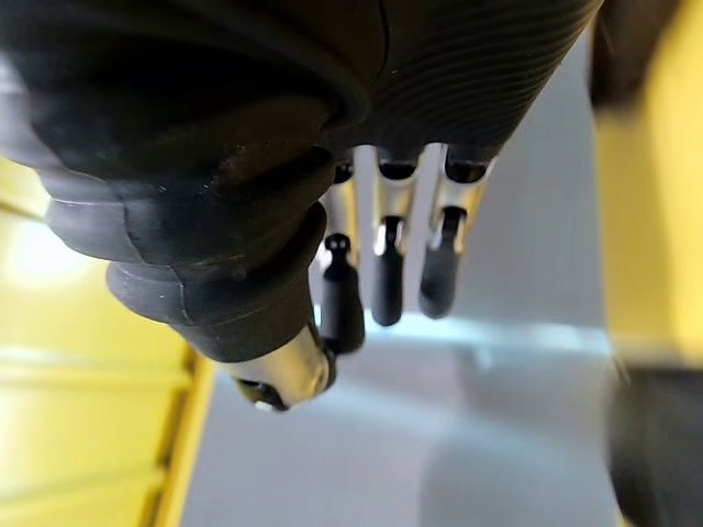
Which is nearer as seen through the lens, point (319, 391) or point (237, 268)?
point (237, 268)

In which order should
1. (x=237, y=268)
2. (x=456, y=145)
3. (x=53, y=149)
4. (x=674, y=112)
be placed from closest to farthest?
(x=53, y=149)
(x=237, y=268)
(x=456, y=145)
(x=674, y=112)

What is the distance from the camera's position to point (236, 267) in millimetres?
65

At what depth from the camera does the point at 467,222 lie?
13.8 cm

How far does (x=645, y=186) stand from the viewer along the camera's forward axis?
215 millimetres

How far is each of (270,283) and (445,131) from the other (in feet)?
0.196

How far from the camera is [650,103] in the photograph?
0.667ft

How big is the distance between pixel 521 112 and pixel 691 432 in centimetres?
20.2

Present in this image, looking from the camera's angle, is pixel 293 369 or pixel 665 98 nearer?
pixel 293 369

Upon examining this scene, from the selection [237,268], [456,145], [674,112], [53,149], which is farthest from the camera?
[674,112]

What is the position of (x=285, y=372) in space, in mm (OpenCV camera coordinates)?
(-17, 28, 94)

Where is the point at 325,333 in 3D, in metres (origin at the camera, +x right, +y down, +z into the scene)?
(-0.007, 0.021, 0.121)

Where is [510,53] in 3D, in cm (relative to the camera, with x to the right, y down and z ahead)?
(3.3, -4.4, 6.5)

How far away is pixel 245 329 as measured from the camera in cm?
7.9

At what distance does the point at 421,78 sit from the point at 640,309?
24.9 centimetres

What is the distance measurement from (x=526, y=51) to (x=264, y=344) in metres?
0.086

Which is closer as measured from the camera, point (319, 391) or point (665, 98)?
point (319, 391)

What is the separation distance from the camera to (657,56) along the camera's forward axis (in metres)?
0.212

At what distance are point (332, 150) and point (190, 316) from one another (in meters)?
0.056

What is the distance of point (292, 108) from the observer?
5.4 cm

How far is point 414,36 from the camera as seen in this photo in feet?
0.198

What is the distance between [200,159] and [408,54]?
44 mm

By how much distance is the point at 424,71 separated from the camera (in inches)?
2.66
